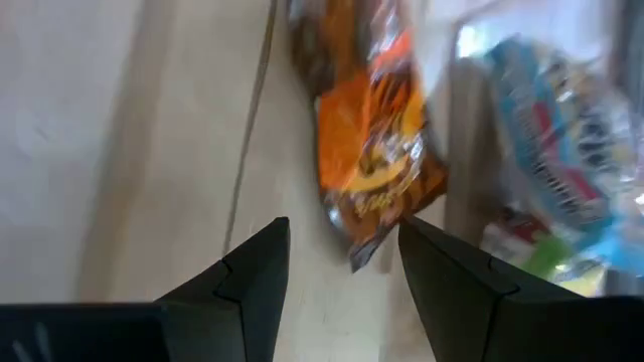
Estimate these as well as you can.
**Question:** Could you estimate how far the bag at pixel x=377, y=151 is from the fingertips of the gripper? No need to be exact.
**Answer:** 0.05 metres.

